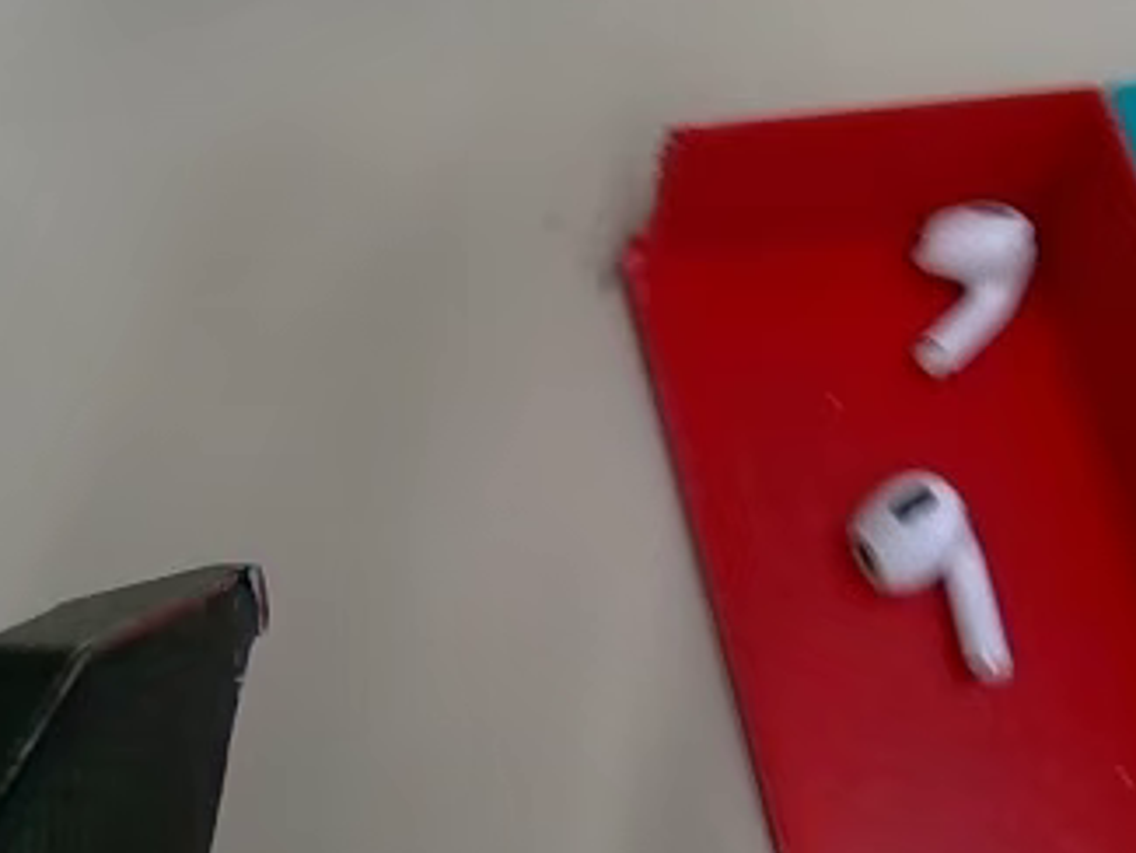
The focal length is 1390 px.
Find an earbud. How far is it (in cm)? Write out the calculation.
Location: (980, 246)
Edge pixels: (975, 204), (975, 354)
Apparent size = 354 - 204 = 150 px
Real size ≈ 2.9 cm
Distance from the camera = focal length * real size / apparent size = 1390 * 2.9 / 150 = 26.9 cm
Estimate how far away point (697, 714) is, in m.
0.236
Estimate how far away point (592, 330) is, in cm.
26.5
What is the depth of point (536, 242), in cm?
27.2
